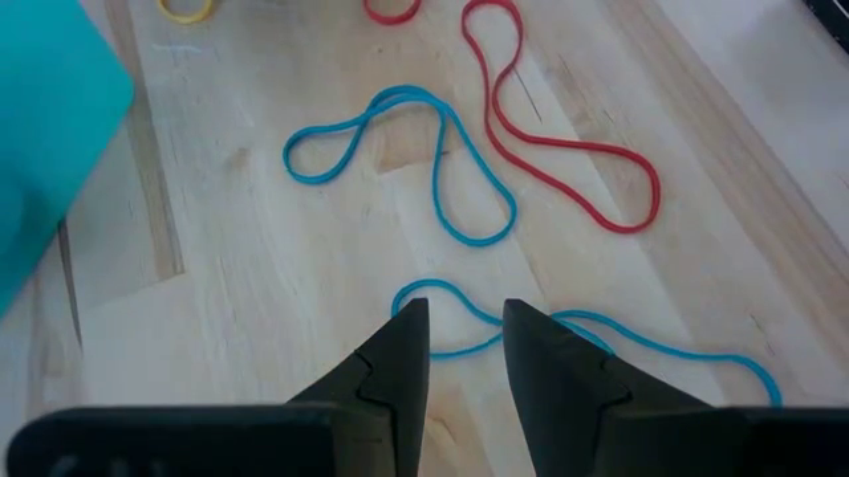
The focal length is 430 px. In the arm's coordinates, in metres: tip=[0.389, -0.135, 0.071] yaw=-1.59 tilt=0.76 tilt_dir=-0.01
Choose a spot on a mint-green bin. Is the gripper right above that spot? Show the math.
Mint-green bin: pixel (66, 84)
Going straight down, the gripper lands at: (456, 353)
Error right in the image ~ -0.149 m
Error up in the image ~ 0.094 m
Image right, in the arm's axes = (cos(yaw), sin(yaw)) = (cos(-1.59), sin(-1.59)) = (-0.019, -1.000)
Image up, in the arm's axes = (-sin(yaw), cos(yaw)) = (1.000, -0.019)
Move = error right * image right + error up * image up = -0.149 * (-0.019, -1.000) + 0.094 * (1.000, -0.019) = (0.097, 0.147) m
New position = tip + move = (0.389, -0.135) + (0.097, 0.147) = (0.486, 0.012) m
Length of the move = sqrt(0.097**2 + 0.147**2) = 0.176 m
Lined up (within 0.02 m)? 0.176 >= 0.02, so no
